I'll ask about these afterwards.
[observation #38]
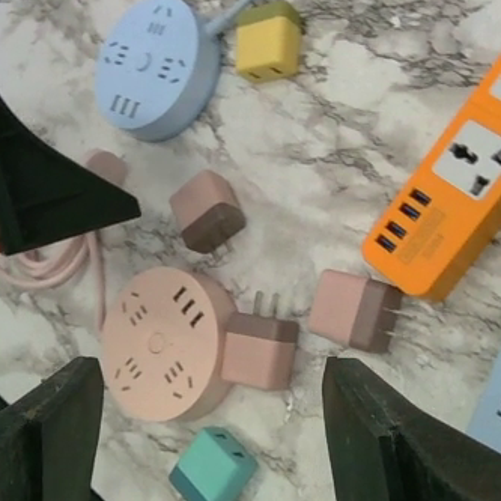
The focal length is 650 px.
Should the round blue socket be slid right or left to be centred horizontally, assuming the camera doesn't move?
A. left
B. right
B. right

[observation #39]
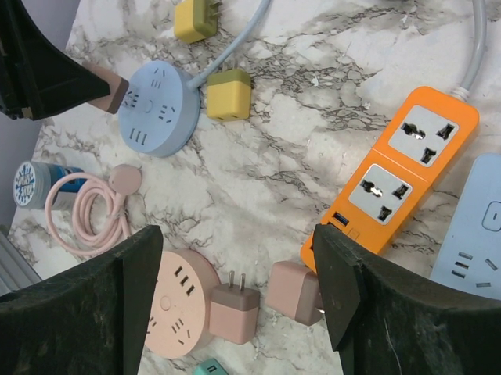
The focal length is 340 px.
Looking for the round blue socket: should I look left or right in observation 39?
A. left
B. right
A. left

